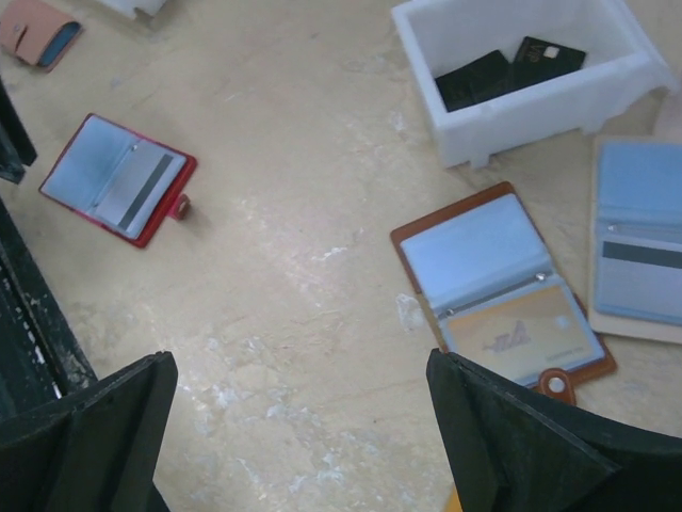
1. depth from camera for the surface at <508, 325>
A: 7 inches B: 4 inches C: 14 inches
C
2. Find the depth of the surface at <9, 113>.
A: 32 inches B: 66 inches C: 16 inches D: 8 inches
C
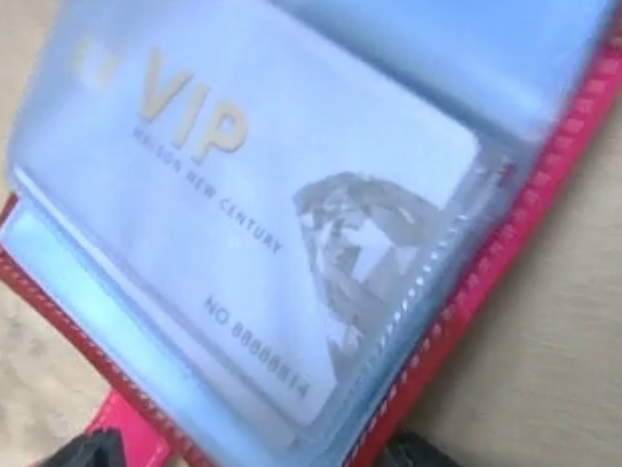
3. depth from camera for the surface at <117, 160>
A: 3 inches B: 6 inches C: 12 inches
B
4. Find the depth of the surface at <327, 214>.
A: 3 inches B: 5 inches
B
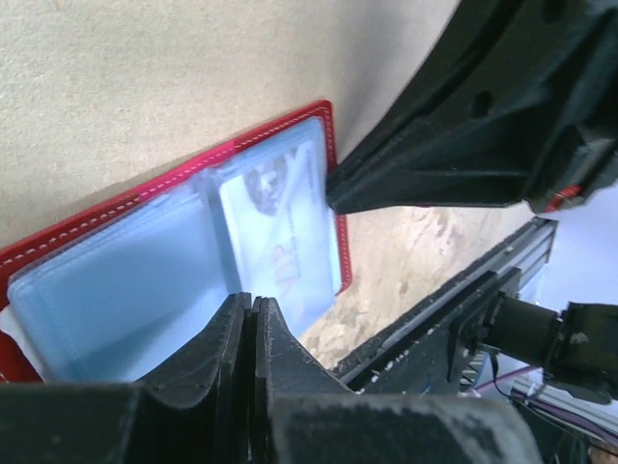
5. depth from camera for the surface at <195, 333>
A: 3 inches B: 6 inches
B
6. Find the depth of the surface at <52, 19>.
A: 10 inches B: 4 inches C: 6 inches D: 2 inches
B
